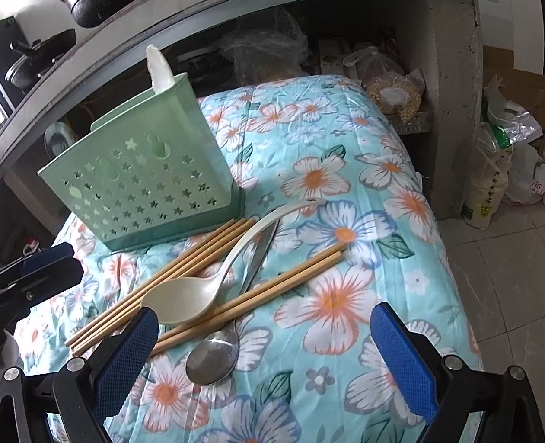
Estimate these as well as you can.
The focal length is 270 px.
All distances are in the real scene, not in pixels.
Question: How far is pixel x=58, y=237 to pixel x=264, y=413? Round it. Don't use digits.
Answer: Forty-nine centimetres

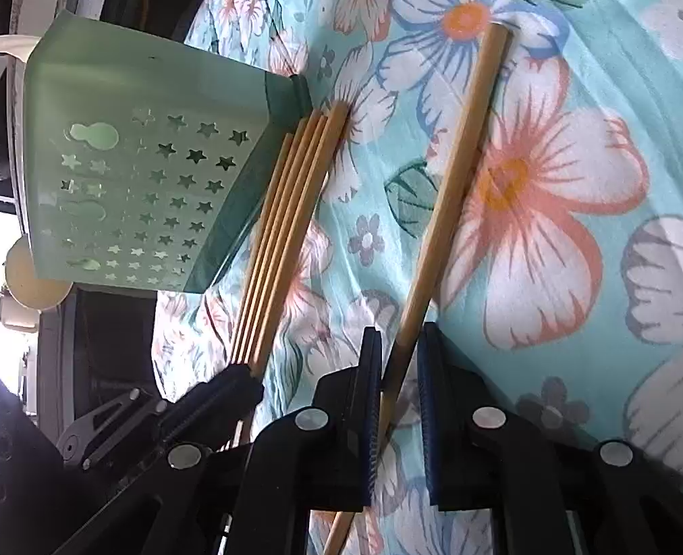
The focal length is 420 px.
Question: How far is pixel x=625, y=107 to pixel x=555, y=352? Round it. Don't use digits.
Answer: Six centimetres

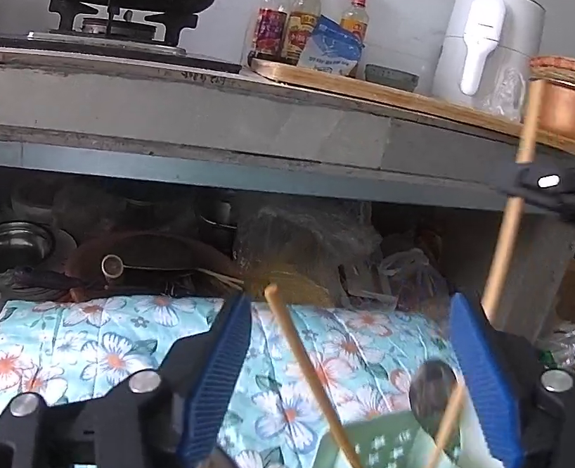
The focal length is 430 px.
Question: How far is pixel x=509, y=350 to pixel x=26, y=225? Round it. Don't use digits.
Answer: Eighty centimetres

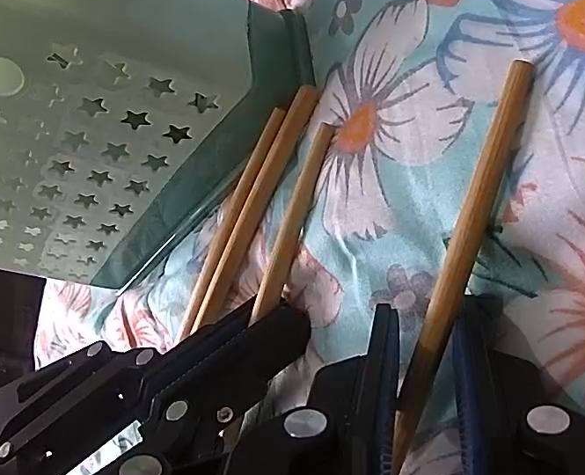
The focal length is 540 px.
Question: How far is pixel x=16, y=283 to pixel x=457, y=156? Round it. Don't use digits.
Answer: One hundred sixty centimetres

